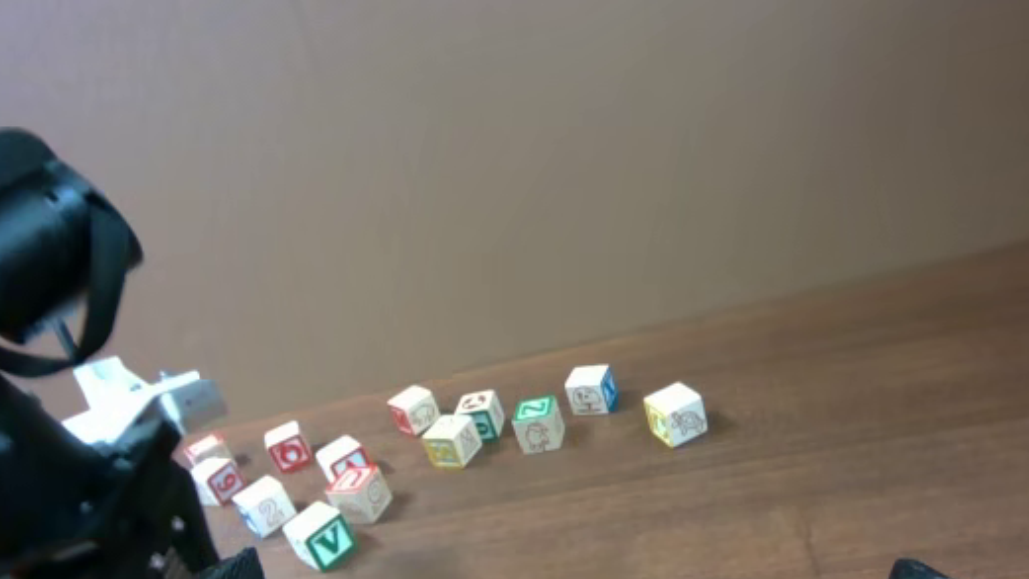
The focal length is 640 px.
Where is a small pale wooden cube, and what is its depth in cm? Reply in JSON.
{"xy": [265, 504], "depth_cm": 47.5}
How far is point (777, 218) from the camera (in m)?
0.585
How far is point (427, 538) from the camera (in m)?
0.424
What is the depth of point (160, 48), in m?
0.533
